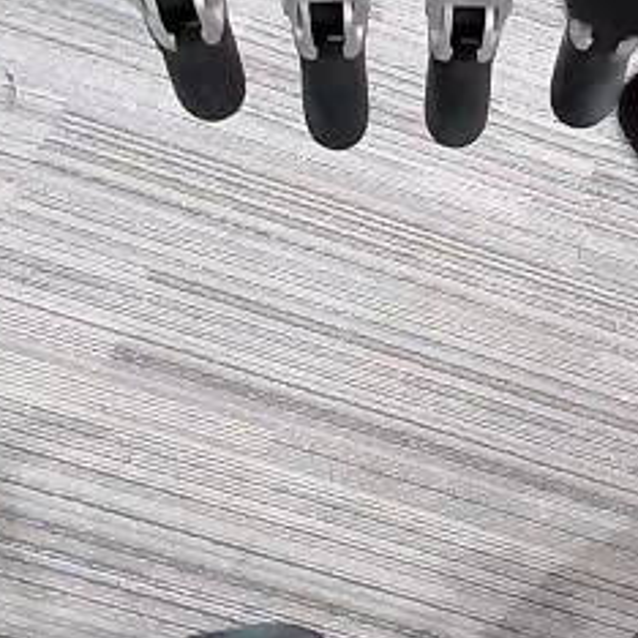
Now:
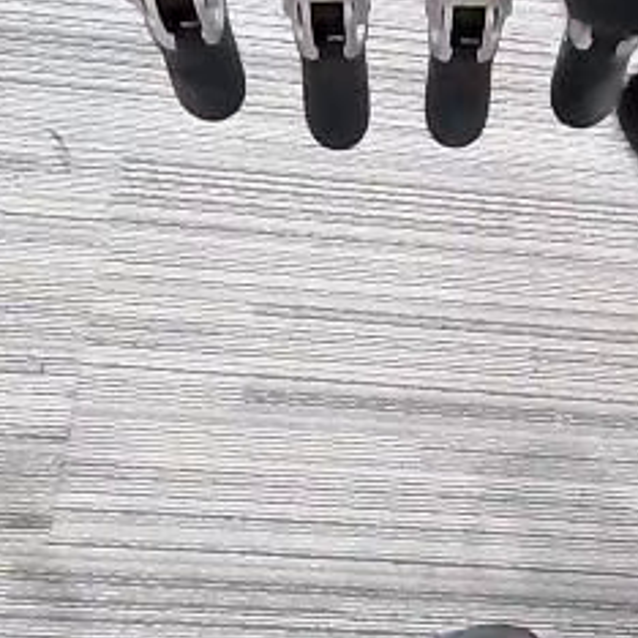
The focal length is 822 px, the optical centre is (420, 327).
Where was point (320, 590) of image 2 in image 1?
[131, 551]
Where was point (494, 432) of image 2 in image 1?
[346, 442]
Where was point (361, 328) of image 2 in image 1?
[246, 316]
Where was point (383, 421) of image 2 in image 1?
[240, 405]
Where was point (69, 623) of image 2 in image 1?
out of view
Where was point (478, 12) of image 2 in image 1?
on the gripper
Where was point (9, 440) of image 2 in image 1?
out of view
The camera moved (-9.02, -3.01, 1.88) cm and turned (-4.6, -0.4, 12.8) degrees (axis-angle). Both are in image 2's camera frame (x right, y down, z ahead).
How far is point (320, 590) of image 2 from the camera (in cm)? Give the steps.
In image 1: (131, 551)
Lens distortion: small
Corrected for the turn = (131, 551) rotated by (4.6, 0.4, -12.8) degrees = (192, 538)
Parallax in x = 192 - 320 = -128 px
Pixels from centre = 192 - 420 = -228 px
Depth = (focal length * move right - pixels from centre * move ahead) / parallax = (822 * (-9.02) - (-228) * 1.88) / (-128) = (-7414.44 - (-428.64)) / (-128) = -6985.8 / (-128) = 54.6 cm
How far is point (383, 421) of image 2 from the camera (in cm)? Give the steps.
In image 1: (240, 405)
Lens distortion: small
Corrected for the turn = (240, 405) rotated by (4.6, 0.4, -12.8) degrees = (261, 376)
Parallax in x = 261 - 383 = -122 px
Pixels from centre = 261 - 420 = -159 px
Depth = (focal length * move right - pixels from centre * move ahead) / parallax = (822 * (-9.02) - (-159) * 1.88) / (-122) = (-7414.44 - (-298.92)) / (-122) = -7115.52 / (-122) = 58.3 cm
